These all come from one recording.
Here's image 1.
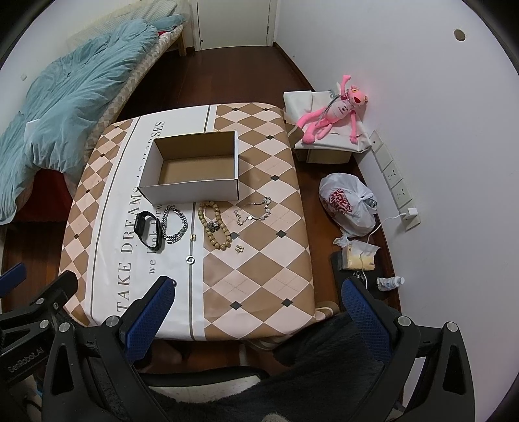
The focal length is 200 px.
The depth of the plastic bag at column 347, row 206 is 27.4 inches.
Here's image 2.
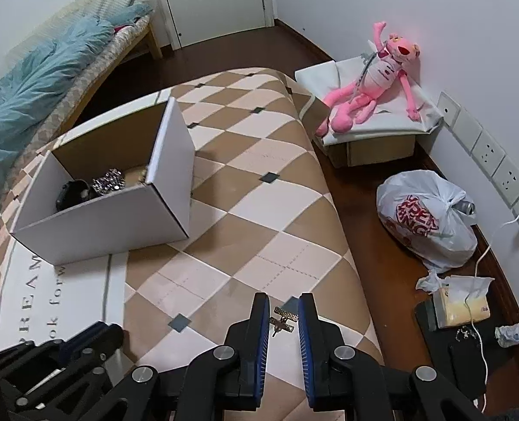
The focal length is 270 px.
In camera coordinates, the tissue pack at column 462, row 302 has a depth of 16.9 inches.
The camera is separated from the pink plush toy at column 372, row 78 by 26.7 inches.
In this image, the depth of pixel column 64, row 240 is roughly 7.6 inches.
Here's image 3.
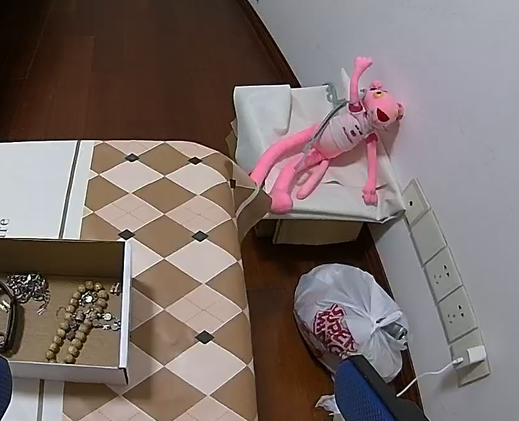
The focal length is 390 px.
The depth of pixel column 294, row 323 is 34.9 inches.
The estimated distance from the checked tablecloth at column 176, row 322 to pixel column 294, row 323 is 22.0 inches.
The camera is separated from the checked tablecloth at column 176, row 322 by 14.8 inches.
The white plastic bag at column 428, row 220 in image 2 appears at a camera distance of 18.9 inches.
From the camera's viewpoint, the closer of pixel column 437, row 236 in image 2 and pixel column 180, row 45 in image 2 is pixel column 437, row 236 in image 2.
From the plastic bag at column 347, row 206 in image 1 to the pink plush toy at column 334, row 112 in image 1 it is 18.2 inches.
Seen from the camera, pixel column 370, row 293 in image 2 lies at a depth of 22.8 inches.
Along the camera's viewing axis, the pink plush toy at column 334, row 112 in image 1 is 31.0 inches out.
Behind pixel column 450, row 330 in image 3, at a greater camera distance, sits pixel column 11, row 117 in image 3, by 14.6 inches.
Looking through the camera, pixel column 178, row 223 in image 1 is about 13.9 inches away.
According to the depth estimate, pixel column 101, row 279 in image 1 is 11.7 inches from the camera.
